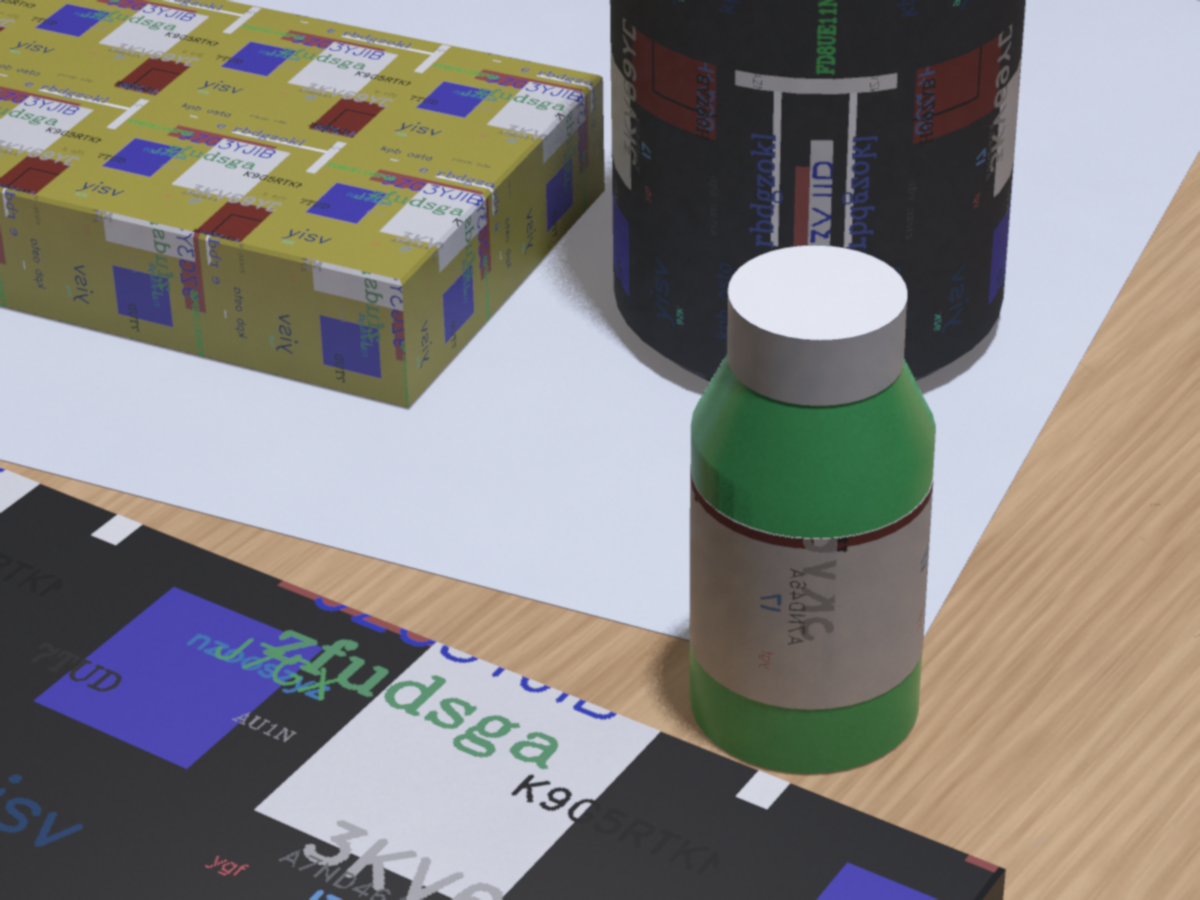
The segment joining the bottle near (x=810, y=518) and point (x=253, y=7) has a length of 27.4 cm.
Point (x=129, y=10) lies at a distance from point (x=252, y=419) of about 13.9 cm.
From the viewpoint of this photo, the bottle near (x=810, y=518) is 50.1 cm away.
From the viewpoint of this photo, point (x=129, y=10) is 71.7 cm away.
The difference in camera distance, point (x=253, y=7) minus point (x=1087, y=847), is 20.1 cm.
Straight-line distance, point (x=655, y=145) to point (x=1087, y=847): 17.6 cm.
